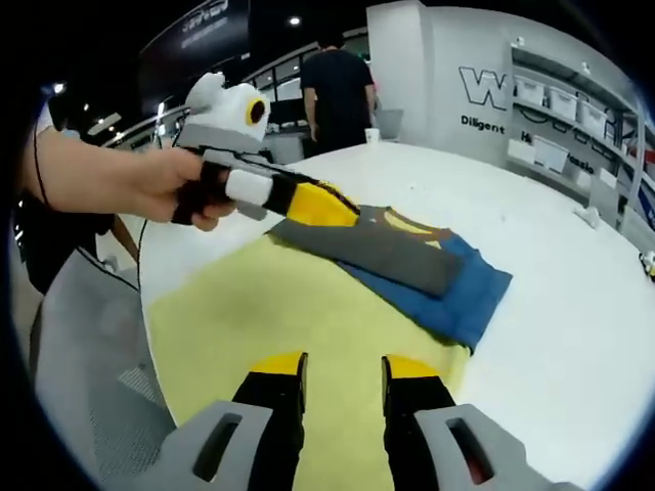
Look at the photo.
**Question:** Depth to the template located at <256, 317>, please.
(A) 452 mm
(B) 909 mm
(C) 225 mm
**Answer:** C

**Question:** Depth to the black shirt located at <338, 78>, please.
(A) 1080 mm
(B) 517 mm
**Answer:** A

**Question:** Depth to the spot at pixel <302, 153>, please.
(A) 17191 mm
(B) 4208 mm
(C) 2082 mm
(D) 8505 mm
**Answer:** C

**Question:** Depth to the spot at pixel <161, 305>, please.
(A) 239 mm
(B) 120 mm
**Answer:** A

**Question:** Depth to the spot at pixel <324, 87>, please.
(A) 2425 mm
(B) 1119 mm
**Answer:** B

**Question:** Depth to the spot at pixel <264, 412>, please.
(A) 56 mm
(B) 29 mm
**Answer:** A

